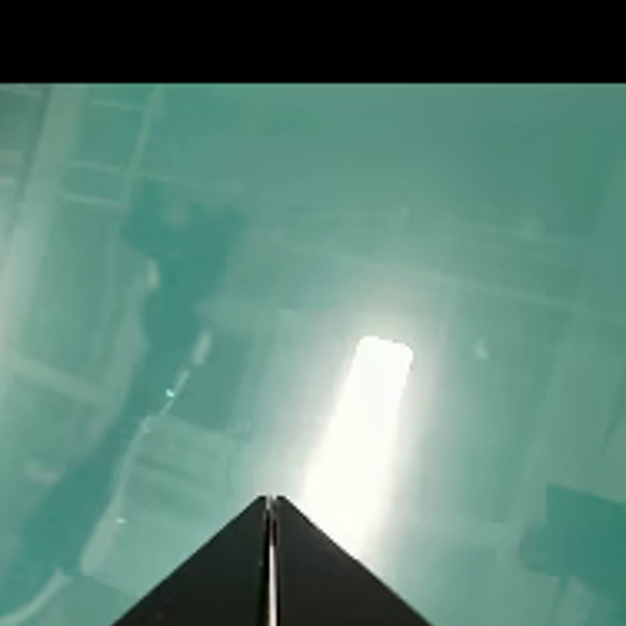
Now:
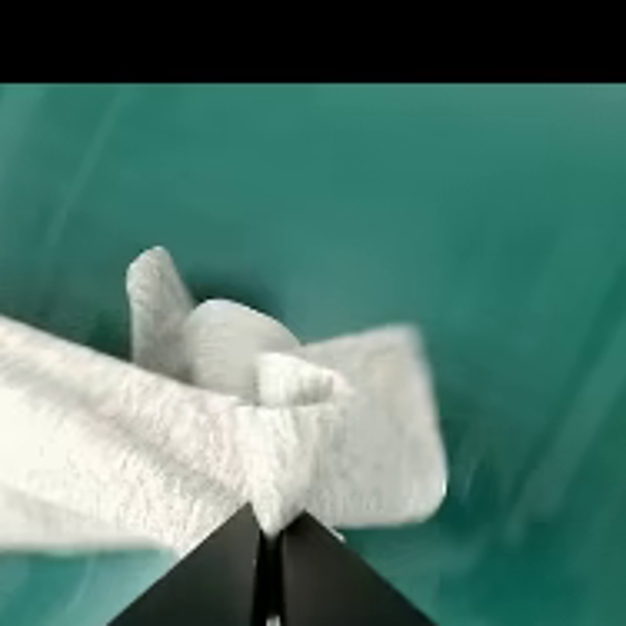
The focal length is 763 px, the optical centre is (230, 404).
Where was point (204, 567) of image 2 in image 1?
on the gripper
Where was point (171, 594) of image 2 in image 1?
on the gripper
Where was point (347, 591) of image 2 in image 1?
on the gripper
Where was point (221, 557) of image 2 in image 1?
on the gripper
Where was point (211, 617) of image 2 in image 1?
on the gripper
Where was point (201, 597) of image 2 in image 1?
on the gripper
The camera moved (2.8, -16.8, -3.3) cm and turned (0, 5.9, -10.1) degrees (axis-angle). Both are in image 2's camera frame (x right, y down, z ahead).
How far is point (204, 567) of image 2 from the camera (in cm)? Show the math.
Same point in image 1: it moves with the camera, so can't triangulate
Depth by eye ≈ 12.8 cm
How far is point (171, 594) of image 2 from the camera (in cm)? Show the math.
Same point in image 1: it moves with the camera, so can't triangulate
Depth by eye ≈ 11.8 cm
